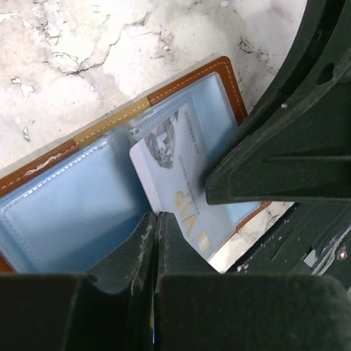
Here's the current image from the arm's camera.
Query: Say whether the holder located at <38, 205> is left of the gripper. (yes/no)
Result: Yes.
